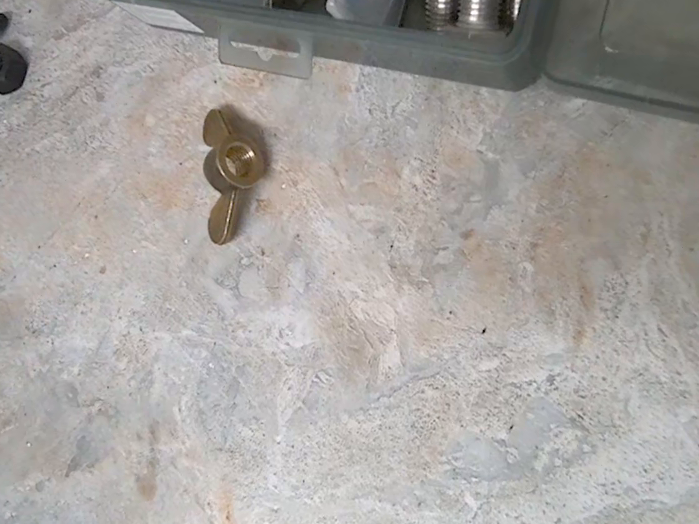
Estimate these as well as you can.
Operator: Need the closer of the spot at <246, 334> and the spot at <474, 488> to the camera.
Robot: The spot at <474, 488>
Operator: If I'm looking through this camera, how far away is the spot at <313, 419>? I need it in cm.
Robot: 27.8 centimetres
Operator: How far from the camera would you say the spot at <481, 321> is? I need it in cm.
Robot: 25.4 centimetres
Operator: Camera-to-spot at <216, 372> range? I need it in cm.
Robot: 29.9 centimetres
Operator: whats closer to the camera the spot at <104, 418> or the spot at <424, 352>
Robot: The spot at <424, 352>
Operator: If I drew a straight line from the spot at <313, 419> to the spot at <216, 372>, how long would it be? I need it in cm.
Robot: 5.0 centimetres
